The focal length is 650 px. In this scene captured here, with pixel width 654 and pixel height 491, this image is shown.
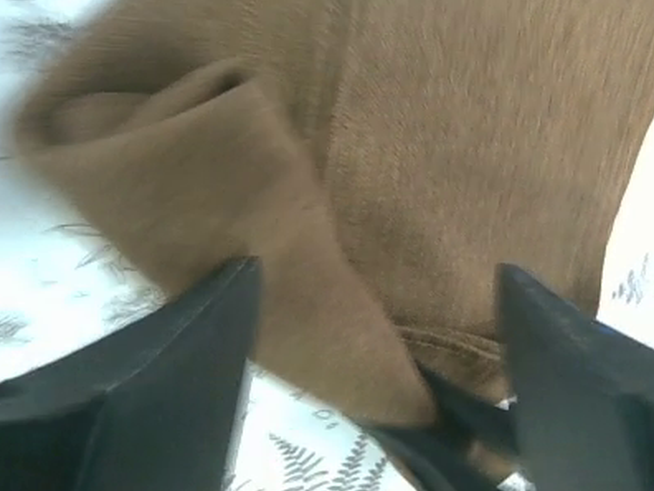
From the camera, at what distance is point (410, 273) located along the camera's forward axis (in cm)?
23.2

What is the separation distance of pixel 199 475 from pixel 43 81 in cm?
9.1

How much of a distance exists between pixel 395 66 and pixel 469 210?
68mm

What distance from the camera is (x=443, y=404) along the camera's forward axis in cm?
21.5

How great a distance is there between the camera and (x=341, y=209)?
202mm

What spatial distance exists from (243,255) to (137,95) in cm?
4.6

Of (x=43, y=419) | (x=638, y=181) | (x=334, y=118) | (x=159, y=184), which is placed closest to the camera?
(x=43, y=419)

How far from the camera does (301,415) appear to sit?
243mm

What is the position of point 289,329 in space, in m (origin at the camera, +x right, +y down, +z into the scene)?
(-0.010, 0.023, 0.182)

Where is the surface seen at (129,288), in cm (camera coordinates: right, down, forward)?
(-5.3, 1.1, 18.1)

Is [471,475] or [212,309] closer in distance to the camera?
[212,309]

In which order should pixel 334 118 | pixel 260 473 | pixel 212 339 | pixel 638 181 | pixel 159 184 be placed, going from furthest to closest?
pixel 638 181, pixel 260 473, pixel 334 118, pixel 159 184, pixel 212 339

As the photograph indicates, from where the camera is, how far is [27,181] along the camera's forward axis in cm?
15.4

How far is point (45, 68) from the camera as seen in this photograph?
14.3 centimetres

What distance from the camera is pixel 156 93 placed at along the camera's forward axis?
15.3 centimetres

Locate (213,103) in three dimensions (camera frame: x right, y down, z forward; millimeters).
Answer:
(-25, -32, 146)

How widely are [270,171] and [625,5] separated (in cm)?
15.2

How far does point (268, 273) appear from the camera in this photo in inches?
6.76

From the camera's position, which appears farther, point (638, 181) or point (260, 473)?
point (638, 181)

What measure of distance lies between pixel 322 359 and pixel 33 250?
0.268 feet

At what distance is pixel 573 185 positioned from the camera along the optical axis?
25.5 cm

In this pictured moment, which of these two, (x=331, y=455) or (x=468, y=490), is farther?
(x=331, y=455)

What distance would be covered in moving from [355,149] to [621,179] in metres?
0.144
